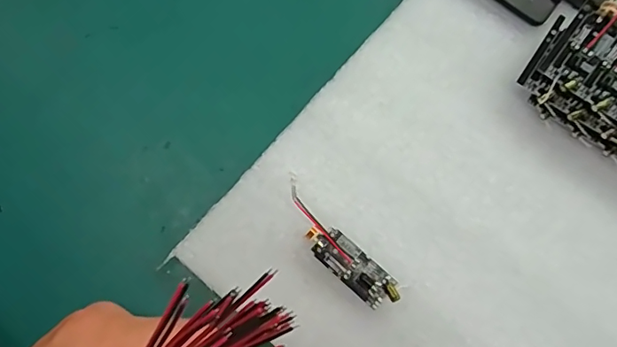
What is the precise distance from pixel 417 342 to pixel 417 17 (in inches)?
6.12

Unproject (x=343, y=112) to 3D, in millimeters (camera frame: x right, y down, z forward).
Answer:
(17, -29, 236)

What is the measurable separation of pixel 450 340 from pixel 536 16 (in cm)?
16.1

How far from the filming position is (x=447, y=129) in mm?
233

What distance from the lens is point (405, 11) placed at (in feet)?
0.826

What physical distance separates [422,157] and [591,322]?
0.099m

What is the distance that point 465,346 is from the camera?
20.7cm

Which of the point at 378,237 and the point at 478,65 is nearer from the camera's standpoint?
the point at 378,237

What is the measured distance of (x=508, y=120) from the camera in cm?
23.4

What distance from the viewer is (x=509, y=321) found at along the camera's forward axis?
21.0cm

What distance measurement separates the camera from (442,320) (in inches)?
8.26

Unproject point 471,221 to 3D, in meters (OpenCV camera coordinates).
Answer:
(0.072, 0.021, 0.221)

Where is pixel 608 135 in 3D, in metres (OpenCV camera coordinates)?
(0.133, -0.017, 0.220)

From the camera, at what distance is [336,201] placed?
0.223 m

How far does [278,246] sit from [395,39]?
0.118 meters

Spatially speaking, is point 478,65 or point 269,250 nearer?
point 269,250

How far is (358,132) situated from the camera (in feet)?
0.764

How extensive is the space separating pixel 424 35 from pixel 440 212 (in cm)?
8.9

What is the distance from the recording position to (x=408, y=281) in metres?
0.214

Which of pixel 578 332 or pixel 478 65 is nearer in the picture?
pixel 578 332

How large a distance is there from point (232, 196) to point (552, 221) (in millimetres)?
143
